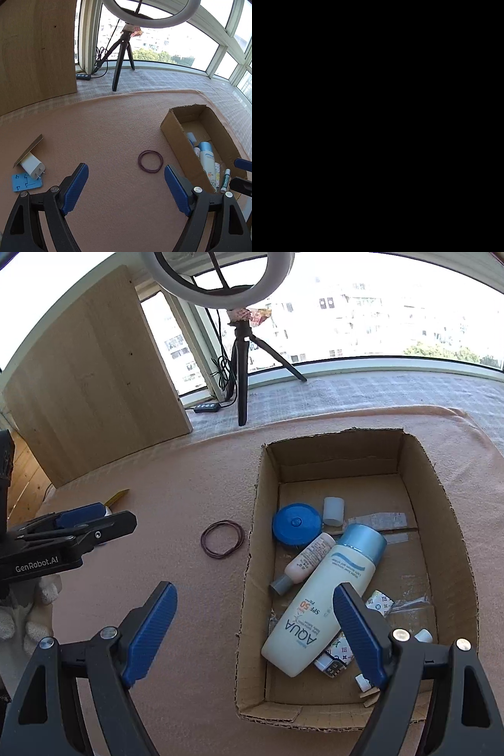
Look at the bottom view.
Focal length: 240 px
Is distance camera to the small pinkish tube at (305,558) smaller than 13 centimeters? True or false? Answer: False.
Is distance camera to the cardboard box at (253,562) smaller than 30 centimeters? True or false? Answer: True.
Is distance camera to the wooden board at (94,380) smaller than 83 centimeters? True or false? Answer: True.
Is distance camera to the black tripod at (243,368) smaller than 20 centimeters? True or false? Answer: False.
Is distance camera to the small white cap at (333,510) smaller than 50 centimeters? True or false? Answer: True.
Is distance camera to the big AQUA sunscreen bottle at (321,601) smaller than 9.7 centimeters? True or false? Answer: False.
